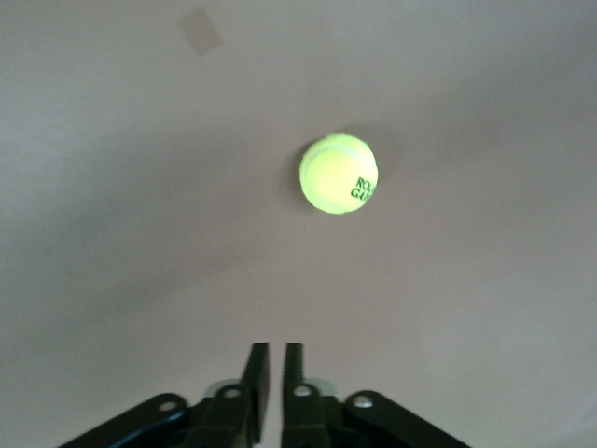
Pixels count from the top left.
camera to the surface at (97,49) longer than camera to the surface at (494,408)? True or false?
False.

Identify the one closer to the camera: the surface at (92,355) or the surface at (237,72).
The surface at (237,72).

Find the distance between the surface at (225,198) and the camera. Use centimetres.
34 centimeters.

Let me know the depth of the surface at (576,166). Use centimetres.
37 centimeters.

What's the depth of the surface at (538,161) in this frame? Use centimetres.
36 centimeters.

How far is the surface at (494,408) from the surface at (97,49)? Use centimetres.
64 centimeters.

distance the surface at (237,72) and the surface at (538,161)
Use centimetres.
31 centimeters.

